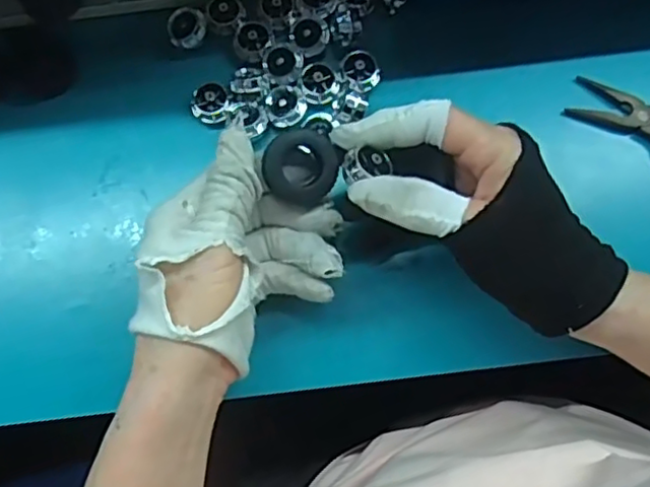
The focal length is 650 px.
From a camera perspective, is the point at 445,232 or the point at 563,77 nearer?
the point at 445,232

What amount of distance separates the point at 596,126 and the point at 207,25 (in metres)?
0.241

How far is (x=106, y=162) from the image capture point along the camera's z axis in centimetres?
39.0

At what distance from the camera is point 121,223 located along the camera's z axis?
0.380 m

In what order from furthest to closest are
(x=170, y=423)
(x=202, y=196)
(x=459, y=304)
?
(x=459, y=304) > (x=202, y=196) > (x=170, y=423)

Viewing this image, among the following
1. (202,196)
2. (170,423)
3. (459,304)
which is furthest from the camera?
(459,304)

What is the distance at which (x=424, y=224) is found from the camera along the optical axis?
11.90 inches

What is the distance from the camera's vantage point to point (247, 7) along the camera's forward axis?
15.57 inches

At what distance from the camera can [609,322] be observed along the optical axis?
1.000 ft

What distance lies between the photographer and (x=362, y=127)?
0.317 m

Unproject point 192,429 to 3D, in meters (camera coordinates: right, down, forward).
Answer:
(-0.062, 0.088, 0.303)

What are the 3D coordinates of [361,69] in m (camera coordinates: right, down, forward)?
(0.021, -0.104, 0.393)

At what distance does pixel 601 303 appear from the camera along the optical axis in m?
0.292

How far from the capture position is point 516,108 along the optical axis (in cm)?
40.3

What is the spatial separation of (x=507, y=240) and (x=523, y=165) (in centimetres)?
3.5

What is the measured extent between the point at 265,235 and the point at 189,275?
6.3 cm

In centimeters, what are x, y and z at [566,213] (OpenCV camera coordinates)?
(11.4, -1.4, 31.1)

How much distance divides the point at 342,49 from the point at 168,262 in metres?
0.182

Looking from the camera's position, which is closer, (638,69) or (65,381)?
(65,381)

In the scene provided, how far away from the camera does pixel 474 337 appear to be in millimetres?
373

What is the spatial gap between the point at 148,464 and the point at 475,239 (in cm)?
18.1

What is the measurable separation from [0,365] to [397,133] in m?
0.251

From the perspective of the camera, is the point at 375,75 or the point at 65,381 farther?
the point at 375,75
